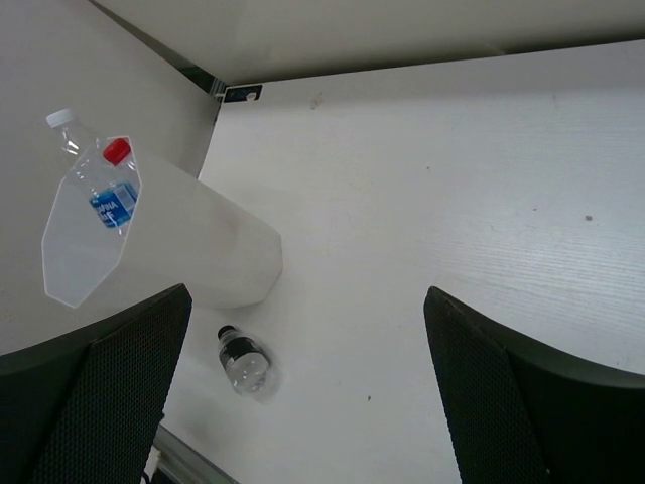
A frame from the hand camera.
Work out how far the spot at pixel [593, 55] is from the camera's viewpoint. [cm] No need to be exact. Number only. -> 47
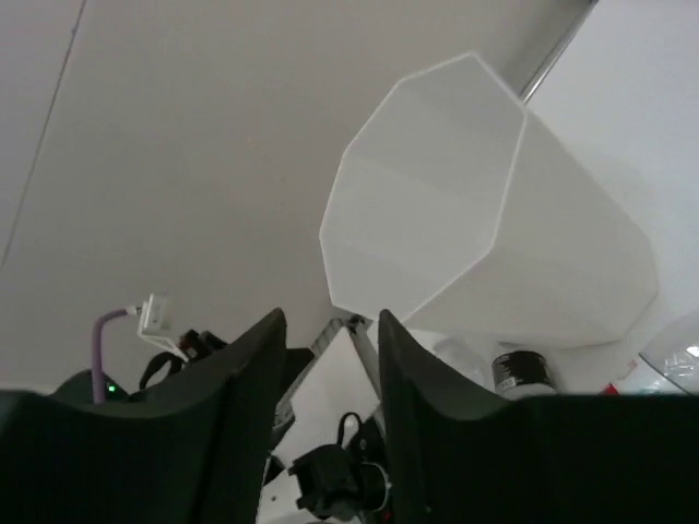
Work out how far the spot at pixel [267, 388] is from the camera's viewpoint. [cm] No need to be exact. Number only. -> 11
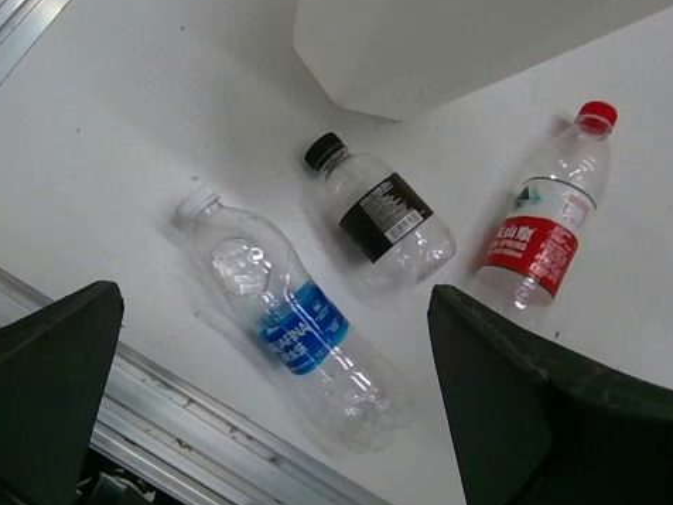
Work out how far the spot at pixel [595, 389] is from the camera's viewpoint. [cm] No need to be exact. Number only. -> 8
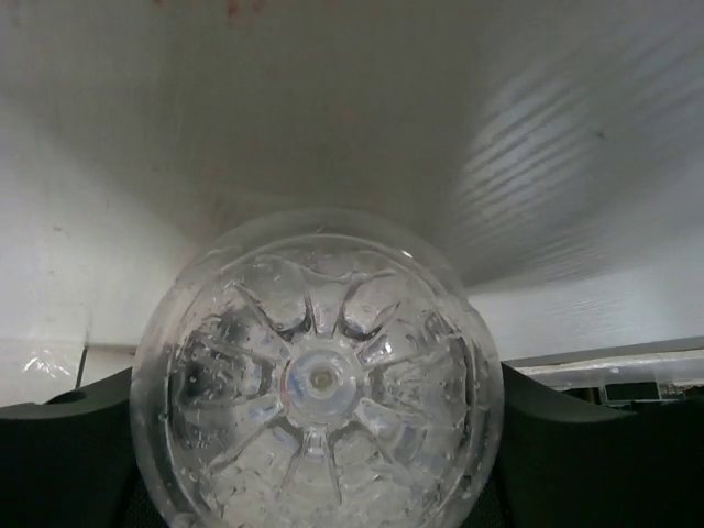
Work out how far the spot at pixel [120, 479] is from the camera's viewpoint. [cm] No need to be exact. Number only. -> 7
